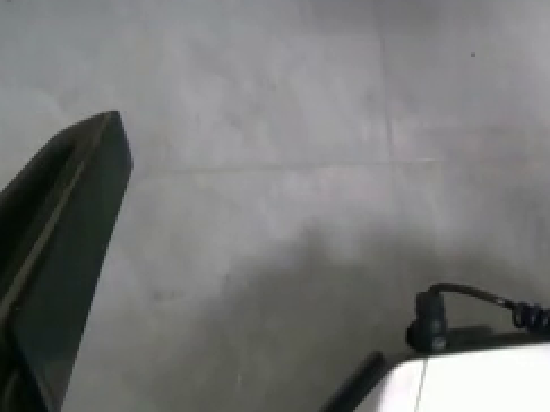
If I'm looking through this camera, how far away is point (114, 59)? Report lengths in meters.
About 0.829 meters.
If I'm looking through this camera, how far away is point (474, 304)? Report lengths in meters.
About 0.818 meters.
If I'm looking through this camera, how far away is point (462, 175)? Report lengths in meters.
About 0.843 meters.
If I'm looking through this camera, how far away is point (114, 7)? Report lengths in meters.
About 0.835 meters.
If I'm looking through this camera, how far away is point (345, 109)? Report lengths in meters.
About 0.843 meters.
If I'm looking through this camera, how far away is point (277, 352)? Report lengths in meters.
About 0.803 meters.
